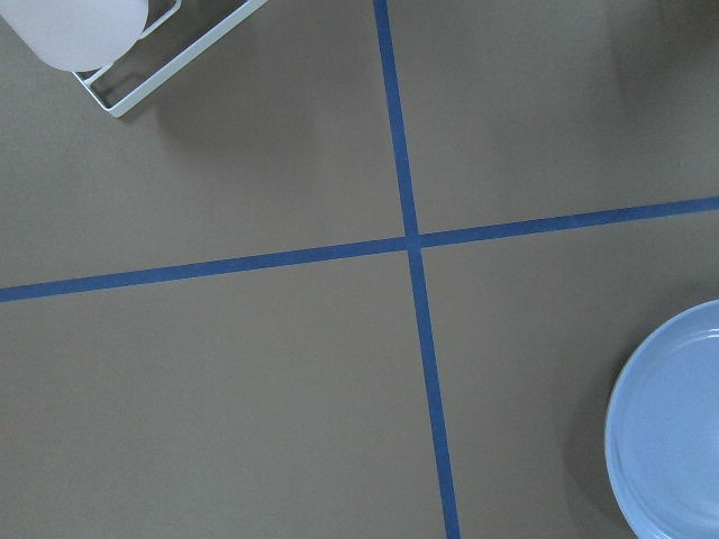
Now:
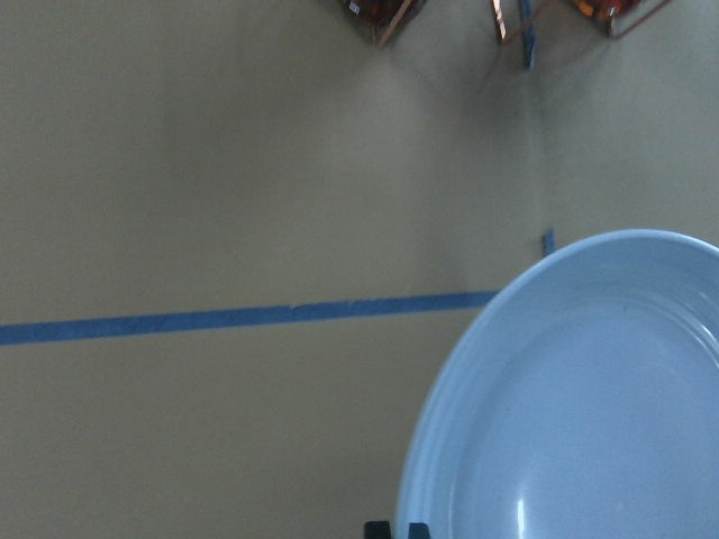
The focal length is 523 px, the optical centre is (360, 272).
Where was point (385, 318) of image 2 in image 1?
out of view
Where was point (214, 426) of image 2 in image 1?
[672, 286]
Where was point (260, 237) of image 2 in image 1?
[690, 147]
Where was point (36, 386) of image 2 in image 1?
[554, 261]
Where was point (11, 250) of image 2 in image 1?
[528, 171]
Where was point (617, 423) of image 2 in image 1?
out of view
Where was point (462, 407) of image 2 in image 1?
out of view
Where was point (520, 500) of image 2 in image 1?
out of view
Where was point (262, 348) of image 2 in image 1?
[700, 230]
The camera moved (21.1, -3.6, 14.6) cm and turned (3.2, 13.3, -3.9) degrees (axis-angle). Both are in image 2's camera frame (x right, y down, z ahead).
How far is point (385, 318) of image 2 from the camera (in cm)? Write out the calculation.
Same point in image 1: out of view, so can't triangulate
Depth ~ 30.7 cm
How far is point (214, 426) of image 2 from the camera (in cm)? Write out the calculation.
Same point in image 1: (672, 286)
Lens distortion: small
Without the rotation = (672, 286) rotated by (-3.2, -13.3, 3.9) degrees = (524, 328)
Shift in x = 524 - 214 = 310 px
Pixels from centre = 524 - 360 = 164 px
Depth = (focal length * move right - pixels from centre * move ahead) / shift = (523 * 21.1 - 164 * 14.6) / 310 = (11035.3 - 2394.4) / 310 = 8640.9 / 310 = 27.9 cm
